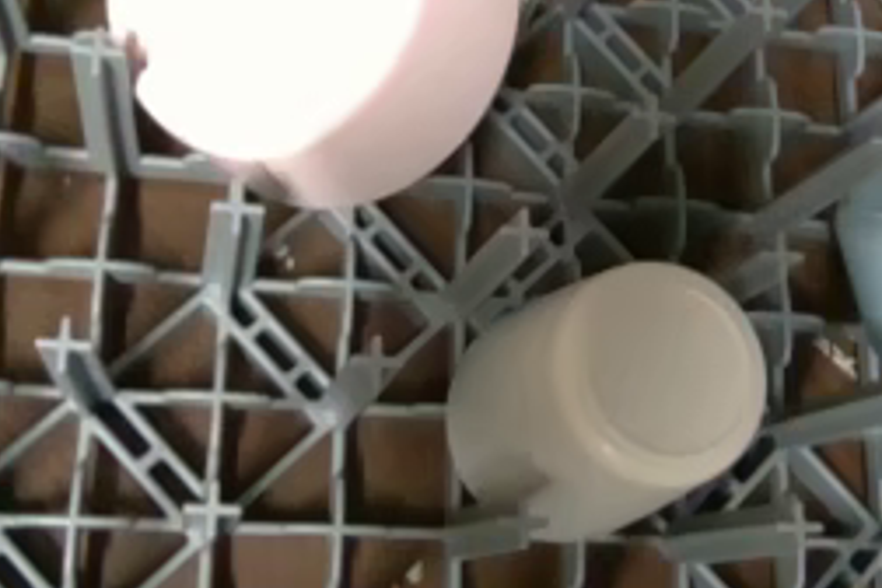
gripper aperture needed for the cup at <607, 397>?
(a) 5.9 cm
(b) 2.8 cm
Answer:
(a)
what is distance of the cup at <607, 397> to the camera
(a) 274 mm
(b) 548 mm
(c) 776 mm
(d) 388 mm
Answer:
(a)
